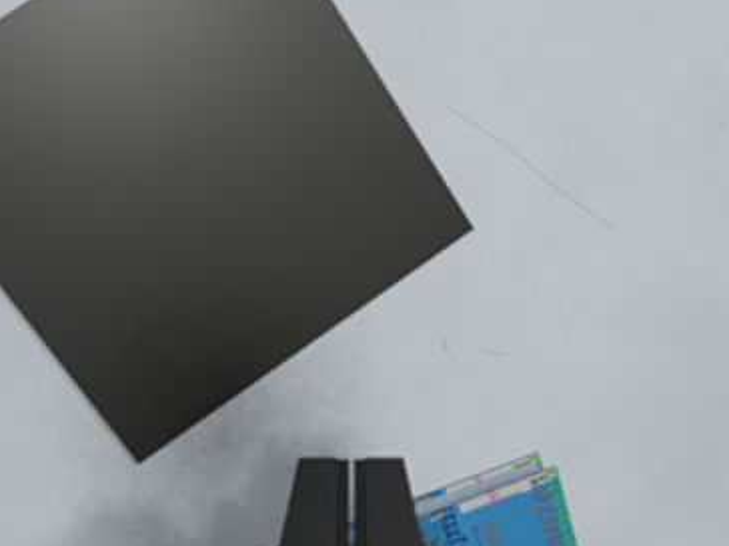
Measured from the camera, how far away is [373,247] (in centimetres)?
21.5

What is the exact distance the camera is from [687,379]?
0.783 ft

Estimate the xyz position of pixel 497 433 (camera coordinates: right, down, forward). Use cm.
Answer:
(3.3, 3.9, 22.9)

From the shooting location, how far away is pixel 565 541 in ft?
0.73

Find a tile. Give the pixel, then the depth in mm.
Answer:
[175,173], 204 mm

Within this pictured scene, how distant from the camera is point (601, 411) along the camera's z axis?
0.23 m

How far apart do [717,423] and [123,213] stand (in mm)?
157

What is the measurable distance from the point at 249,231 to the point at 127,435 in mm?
53

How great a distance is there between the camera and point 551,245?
0.743 feet

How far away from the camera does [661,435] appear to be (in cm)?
23.9

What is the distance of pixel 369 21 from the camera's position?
0.21 metres

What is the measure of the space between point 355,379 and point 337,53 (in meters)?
0.07

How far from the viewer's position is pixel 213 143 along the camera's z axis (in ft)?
0.67

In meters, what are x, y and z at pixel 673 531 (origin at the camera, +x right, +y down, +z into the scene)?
(0.080, 0.067, 0.243)

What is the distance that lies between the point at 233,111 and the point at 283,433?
7.4cm
